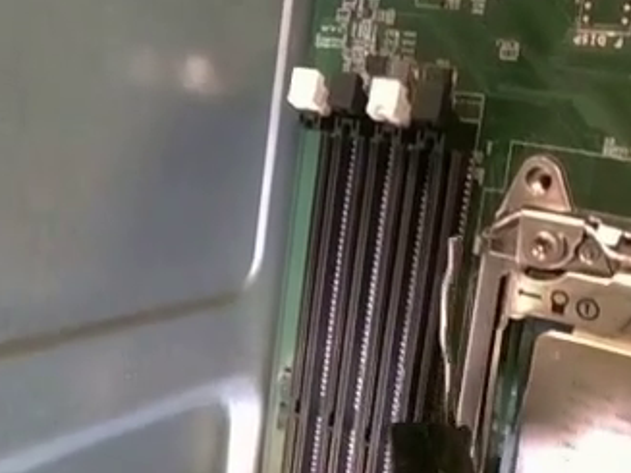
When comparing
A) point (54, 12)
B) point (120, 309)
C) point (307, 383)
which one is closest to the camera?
point (54, 12)

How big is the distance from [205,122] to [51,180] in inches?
1.53

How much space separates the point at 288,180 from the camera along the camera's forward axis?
186mm

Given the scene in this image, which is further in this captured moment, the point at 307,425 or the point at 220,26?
the point at 307,425

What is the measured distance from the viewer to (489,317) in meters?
0.158

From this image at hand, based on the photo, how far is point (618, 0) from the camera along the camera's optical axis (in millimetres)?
141

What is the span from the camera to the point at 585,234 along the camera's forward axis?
144 mm

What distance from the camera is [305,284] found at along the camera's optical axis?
0.612 feet

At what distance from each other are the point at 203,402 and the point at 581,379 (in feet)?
0.298

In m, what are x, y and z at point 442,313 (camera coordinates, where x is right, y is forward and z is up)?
(0.028, 0.166, -0.017)

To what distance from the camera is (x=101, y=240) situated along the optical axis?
0.490 feet

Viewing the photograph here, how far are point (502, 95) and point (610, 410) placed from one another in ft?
0.217

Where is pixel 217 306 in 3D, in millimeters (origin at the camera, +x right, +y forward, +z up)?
(-23, 181, -16)

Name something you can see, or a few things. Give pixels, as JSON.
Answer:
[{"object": "thin wire lever", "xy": [450, 261]}]

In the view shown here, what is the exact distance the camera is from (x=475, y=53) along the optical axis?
0.159 m

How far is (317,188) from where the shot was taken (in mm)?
182

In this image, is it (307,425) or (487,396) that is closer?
(487,396)

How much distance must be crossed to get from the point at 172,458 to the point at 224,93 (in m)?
0.087
